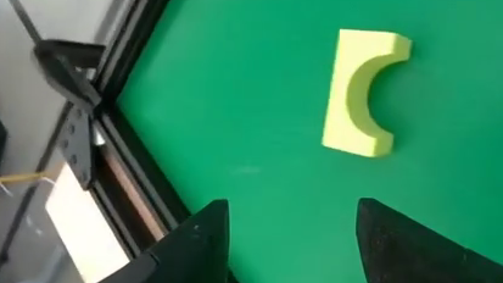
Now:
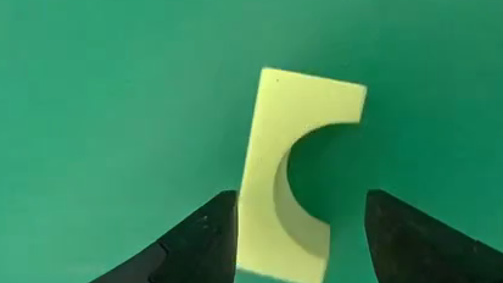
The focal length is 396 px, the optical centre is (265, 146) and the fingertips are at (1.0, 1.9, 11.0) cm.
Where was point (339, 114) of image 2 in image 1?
[379, 51]
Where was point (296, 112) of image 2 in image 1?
[356, 53]
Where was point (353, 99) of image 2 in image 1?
[387, 41]
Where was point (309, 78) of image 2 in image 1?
[362, 32]
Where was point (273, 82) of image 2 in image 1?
[344, 34]
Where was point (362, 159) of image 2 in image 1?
[415, 85]
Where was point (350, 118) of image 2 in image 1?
[385, 53]
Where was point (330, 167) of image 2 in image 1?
[395, 92]
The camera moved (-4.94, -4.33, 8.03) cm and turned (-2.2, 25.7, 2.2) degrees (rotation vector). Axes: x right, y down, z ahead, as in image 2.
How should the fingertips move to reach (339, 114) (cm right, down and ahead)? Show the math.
In image 1: (379, 51)
Lens distortion: small
Without the rotation = (379, 51) rotated by (2.2, -25.7, -2.2) degrees = (194, 36)
Parallax in x = 194 - 339 = -145 px
Pixels from centre = 194 - 265 = -71 px
Depth = (focal length · move right - pixels from centre · move ahead) / parallax = (396 · (-4.94) - (-71) · 8.03) / (-145) = (-1956.24 - (-570.13)) / (-145) = -1386.11 / (-145) = 9.6 cm
Right of the camera = (x - centre x) · depth / focal length = (339 - 265) · 9.6 / 396 = 1.8 cm
Down from the camera = (y - centre y) · depth / focal length = (114 - 146) · 9.6 / 396 = -0.8 cm
Offset = (right, down, depth) - fingertips = (1.8, -0.8, 9.6) - (1.0, 1.9, 11.0) = (0.8, -2.7, -1.4) cm
If I closed now, would that point be between the fingertips? no
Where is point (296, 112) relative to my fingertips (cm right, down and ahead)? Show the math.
In image 1: (356, 53)
Lens distortion: small
Without the rotation = (356, 53) rotated by (2.2, -25.7, -2.2) degrees = (171, 36)
Parallax in x = 171 - 296 = -125 px
Pixels from centre = 171 - 265 = -94 px
Depth = (focal length · move right - pixels from centre · move ahead) / parallax = (396 · (-4.94) - (-94) · 8.03) / (-125) = (-1956.24 - (-754.82)) / (-125) = -1201.42 / (-125) = 9.6 cm
Right of the camera = (x - centre x) · depth / focal length = (296 - 265) · 9.6 / 396 = 0.8 cm
Down from the camera = (y - centre y) · depth / focal length = (112 - 146) · 9.6 / 396 = -0.8 cm
Offset = (right, down, depth) - fingertips = (0.8, -0.8, 9.6) - (1.0, 1.9, 11.0) = (-0.2, -2.7, -1.4) cm
If I closed now, would that point be between the fingertips? no
